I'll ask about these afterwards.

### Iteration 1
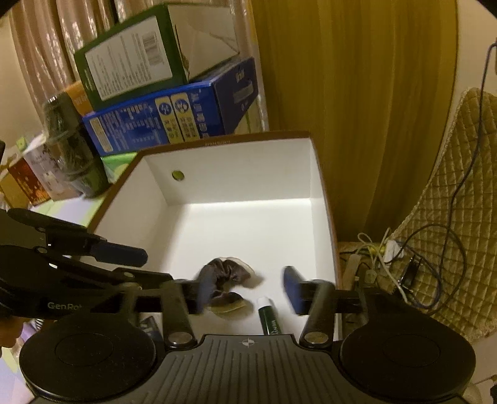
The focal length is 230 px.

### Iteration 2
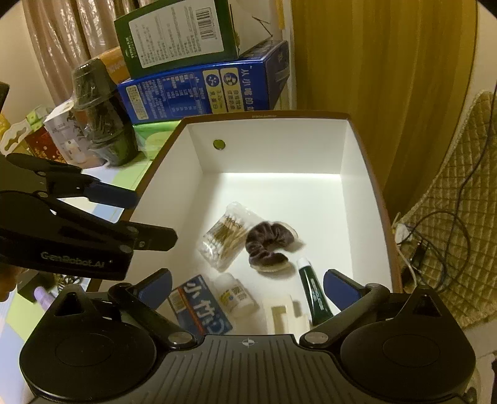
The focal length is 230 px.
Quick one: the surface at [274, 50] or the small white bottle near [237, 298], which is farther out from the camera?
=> the surface at [274, 50]
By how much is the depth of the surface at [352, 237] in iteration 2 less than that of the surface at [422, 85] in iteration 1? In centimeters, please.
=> 8.5 cm
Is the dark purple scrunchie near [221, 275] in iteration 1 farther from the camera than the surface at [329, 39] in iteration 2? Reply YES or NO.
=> NO
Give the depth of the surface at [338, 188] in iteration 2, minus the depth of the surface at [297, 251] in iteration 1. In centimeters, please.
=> 5.6 cm
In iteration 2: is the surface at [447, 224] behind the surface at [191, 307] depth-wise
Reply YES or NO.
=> YES
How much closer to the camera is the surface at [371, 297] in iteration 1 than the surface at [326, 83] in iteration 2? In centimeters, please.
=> 36.9 cm
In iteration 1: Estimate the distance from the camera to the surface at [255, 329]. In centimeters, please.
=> 22.6 cm
